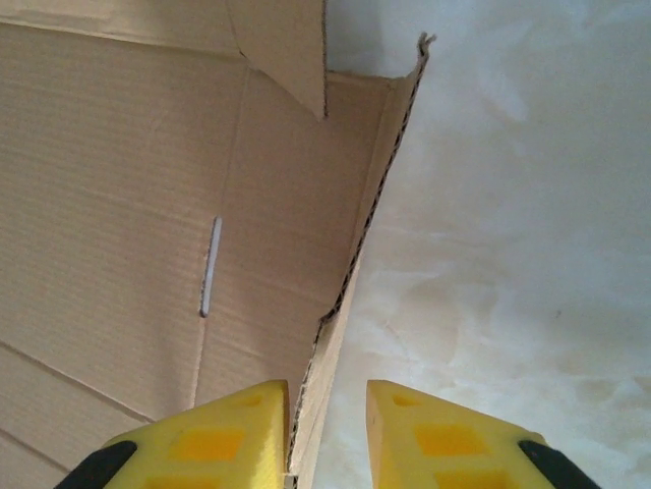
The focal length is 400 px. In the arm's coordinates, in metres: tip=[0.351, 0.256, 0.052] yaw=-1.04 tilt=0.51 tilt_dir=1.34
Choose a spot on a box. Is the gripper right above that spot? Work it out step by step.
Box: at (193, 177)
Where the gripper would land: (374, 343)
Error right in the image ≈ -0.068 m
Error up in the image ≈ 0.056 m
Image right, in the arm's axes = (cos(yaw), sin(yaw)) = (cos(-1.04), sin(-1.04)) = (0.506, -0.862)
Image up, in the arm's axes = (-sin(yaw), cos(yaw)) = (0.862, 0.506)
Move = error right × image right + error up × image up = -0.068 × (0.506, -0.862) + 0.056 × (0.862, 0.506) = (0.014, 0.087) m
Goal = tip + move = (0.351, 0.256) + (0.014, 0.087) = (0.365, 0.343) m
Distance to move = √(0.014² + 0.087²) = 0.088 m
Lined up (within 0.02 m)? 0.088 ≥ 0.02, so no
